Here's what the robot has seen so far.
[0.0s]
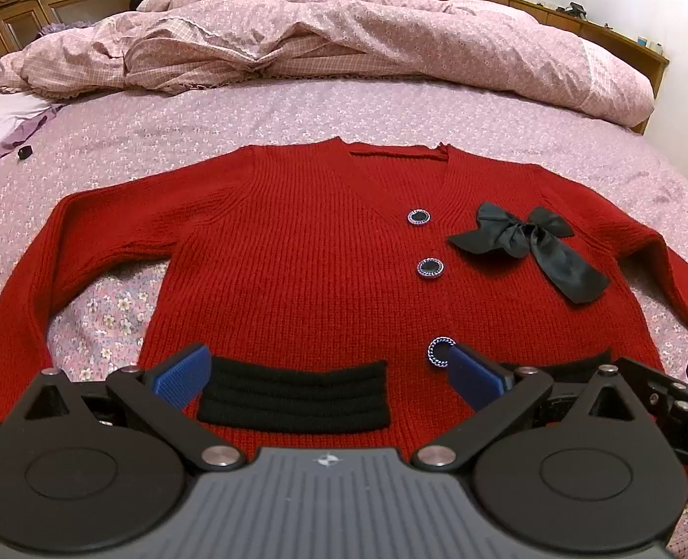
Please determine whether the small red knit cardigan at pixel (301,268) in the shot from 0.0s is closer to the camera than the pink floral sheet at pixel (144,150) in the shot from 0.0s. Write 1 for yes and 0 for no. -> 1
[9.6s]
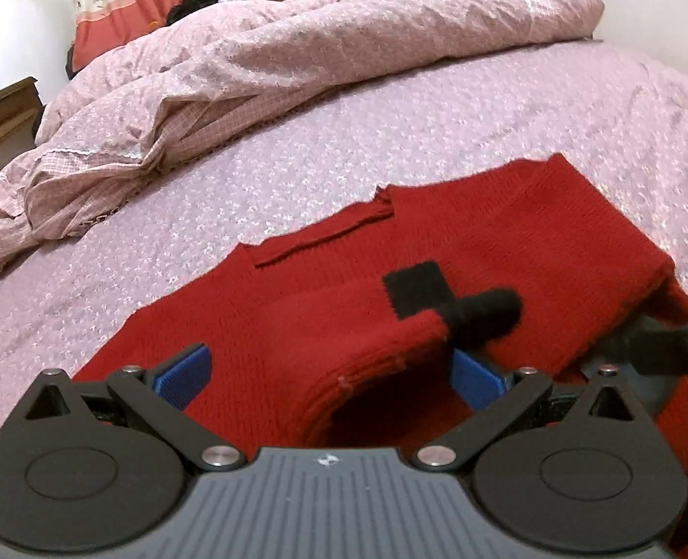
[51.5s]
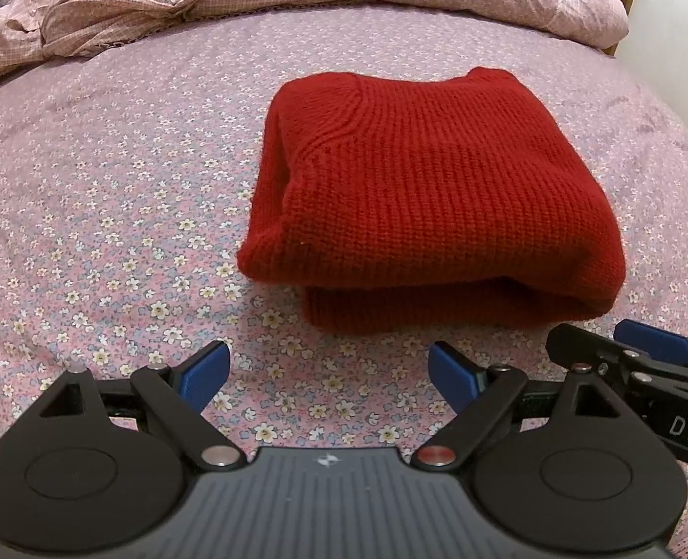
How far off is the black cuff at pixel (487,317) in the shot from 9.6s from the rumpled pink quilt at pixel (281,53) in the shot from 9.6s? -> Approximately 55.0 centimeters.
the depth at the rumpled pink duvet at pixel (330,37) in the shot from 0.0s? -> Looks like 59.8 centimeters.
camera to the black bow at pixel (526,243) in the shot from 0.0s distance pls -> That's 31.9 centimeters.
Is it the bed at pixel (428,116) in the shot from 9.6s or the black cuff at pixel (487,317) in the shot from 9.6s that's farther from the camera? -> That's the bed.
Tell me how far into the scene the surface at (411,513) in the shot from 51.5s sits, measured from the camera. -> Roughly 4.8 centimeters.
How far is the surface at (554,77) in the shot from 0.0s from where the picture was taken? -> Looks like 65.2 centimeters.
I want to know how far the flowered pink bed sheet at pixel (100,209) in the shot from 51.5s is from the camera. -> Estimated at 24.2 centimeters.
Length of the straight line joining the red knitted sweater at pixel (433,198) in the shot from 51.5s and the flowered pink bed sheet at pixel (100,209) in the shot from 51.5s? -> About 25.0 centimeters.
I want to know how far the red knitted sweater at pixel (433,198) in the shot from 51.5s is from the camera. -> Roughly 15.1 centimeters.
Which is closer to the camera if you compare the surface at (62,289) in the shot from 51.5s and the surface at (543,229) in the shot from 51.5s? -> I'd say the surface at (543,229) in the shot from 51.5s.
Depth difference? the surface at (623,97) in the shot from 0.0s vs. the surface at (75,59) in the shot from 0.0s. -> My estimate is 11.3 centimeters.
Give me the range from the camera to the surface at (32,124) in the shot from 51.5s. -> I'd estimate 32.3 centimeters.
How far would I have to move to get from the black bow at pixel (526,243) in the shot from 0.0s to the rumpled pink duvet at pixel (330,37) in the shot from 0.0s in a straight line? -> Estimated: 55.3 centimeters.
